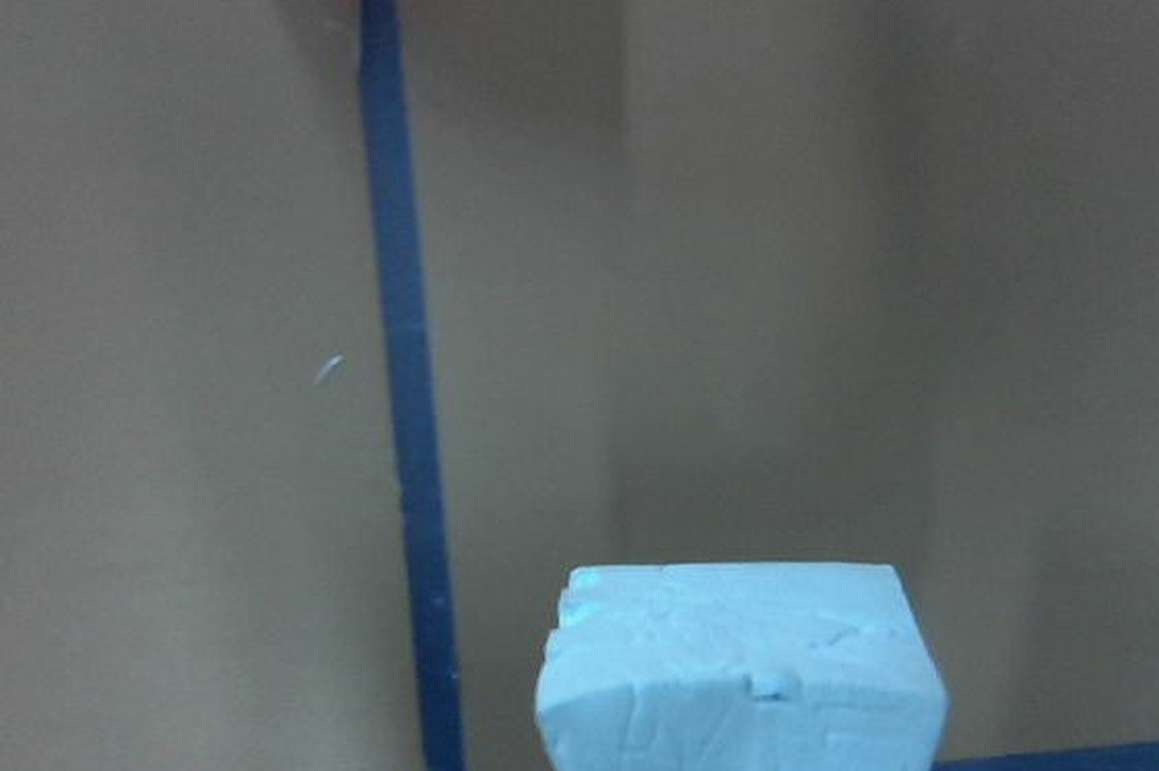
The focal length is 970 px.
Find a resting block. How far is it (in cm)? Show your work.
Location: (745, 712)
Endpoints: (551, 760), (931, 760)
Span in pixels = 931 - 551 = 380 px
True span ≈ 5.3 cm
Distance from the camera = focal length * true span / span in pixels = 970 * 5.3 / 380 = 13.5 cm
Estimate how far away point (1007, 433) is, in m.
0.234
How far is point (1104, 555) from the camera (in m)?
0.241
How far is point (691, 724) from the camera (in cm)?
13.5
